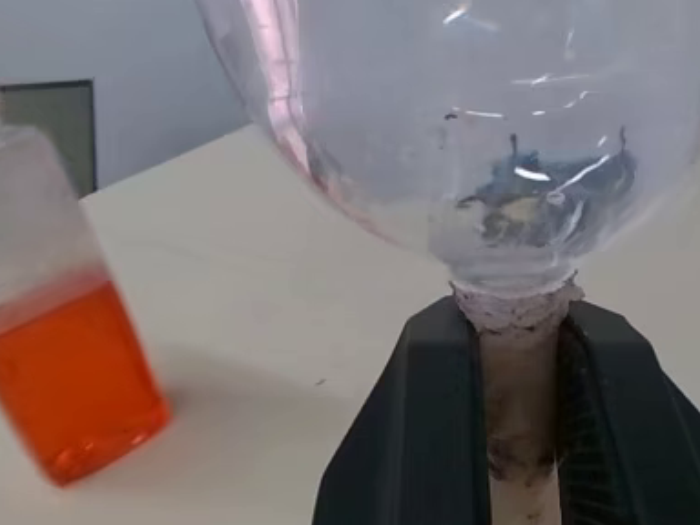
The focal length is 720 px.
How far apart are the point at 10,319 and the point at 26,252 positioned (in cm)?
2.6

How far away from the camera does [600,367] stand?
7.2 centimetres

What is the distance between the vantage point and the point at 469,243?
3.07 inches

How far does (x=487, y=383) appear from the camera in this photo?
3.33 inches

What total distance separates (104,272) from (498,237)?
0.27 m

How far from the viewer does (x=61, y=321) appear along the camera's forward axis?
301 mm

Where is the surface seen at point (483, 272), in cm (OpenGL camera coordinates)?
(1.5, -0.1, -7.9)

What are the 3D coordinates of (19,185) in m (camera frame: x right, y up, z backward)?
(-0.127, 0.030, -0.291)

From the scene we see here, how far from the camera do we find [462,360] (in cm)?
7.6

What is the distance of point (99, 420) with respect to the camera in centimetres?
31.3

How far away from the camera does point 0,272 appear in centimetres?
28.6

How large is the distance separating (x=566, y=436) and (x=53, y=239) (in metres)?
0.26

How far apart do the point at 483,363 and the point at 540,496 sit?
21mm

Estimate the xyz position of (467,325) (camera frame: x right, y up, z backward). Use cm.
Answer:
(1.4, -0.7, -8.2)

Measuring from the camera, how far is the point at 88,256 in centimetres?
31.0

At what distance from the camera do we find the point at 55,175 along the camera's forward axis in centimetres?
30.3
